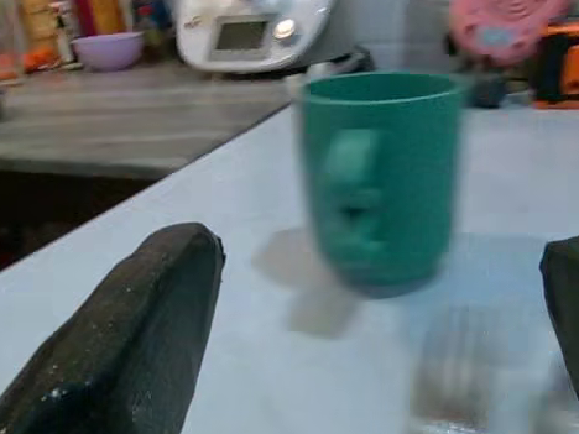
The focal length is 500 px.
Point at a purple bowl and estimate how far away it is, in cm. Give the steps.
Position in the image: (100, 52)
Edge pixels: (78, 55), (141, 49)
Size in pixels = sqrt((141 - 78)^2 + (55 - 49)^2) = 63 px
True size: about 12.1 cm
Depth = focal length * true size / size in pixels = 500 * 12.1 / 63 = 96.0 cm
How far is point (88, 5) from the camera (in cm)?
110.0
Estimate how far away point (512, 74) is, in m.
0.607
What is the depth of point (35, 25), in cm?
114.8
